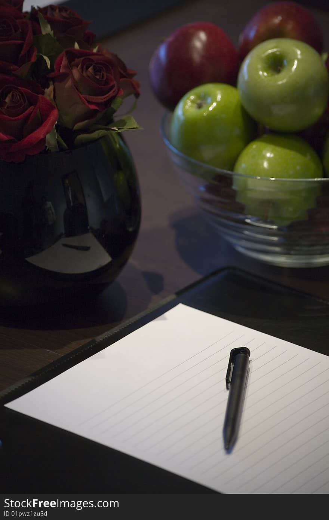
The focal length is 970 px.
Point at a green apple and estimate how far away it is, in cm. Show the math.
Location: (275, 169)
Endpoints: (276, 224), (279, 133)
Apparent size = √((279 - 276)² + (224 - 133)²) = 91 px
Actual size ≈ 8.3 cm
Distance from the camera = focal length · actual size / apparent size = 970 · 8.3 / 91 = 88.5 cm
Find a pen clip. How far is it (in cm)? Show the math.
Location: (232, 362)
Endpoints: (226, 389), (241, 346)
Apparent size = √((241 - 226)² + (389 - 346)²) = 46 px
Actual size ≈ 3.7 cm
Distance from the camera = focal length · actual size / apparent size = 970 · 3.7 / 46 = 78.0 cm
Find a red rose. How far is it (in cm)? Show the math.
Location: (84, 86)
Endpoints: (74, 129), (90, 51)
Apparent size = √((90 - 74)² + (129 - 51)²) = 80 px
Actual size ≈ 6.5 cm
Distance from the camera = focal length · actual size / apparent size = 970 · 6.5 / 80 = 78.8 cm
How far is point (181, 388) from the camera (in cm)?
76.9
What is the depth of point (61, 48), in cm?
81.3
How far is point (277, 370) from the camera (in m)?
0.789
